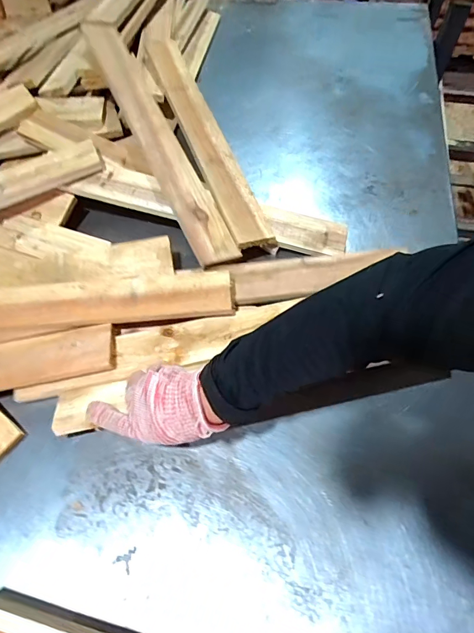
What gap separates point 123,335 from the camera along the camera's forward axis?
536 mm

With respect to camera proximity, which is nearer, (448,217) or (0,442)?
(0,442)

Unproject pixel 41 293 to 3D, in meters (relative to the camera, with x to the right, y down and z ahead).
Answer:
(-0.255, -0.030, 0.526)

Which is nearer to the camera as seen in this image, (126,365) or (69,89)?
(126,365)

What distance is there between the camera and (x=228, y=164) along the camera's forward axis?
65.0 centimetres

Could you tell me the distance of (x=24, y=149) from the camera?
2.302ft

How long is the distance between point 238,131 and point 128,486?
651 millimetres

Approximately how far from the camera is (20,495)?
463 millimetres

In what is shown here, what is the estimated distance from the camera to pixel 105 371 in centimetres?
50.7

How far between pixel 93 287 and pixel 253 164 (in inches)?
15.42

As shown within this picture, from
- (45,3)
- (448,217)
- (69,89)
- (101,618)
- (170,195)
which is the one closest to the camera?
(101,618)

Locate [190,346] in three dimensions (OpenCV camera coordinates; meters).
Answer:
(-0.061, 0.039, 0.528)

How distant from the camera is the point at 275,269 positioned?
572 mm

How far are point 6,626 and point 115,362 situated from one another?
10.65 inches

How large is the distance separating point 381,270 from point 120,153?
0.545 meters

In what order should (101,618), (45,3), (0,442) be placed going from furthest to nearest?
(45,3) → (0,442) → (101,618)

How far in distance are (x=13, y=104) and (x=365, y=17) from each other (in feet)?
2.883

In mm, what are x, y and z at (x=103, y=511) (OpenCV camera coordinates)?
(-150, 219, 453)

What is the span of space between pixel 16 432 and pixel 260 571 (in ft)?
1.056

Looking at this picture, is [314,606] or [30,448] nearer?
[314,606]

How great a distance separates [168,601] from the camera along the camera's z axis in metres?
0.410

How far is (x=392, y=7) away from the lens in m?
1.025

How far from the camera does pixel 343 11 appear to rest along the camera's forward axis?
103.5 centimetres
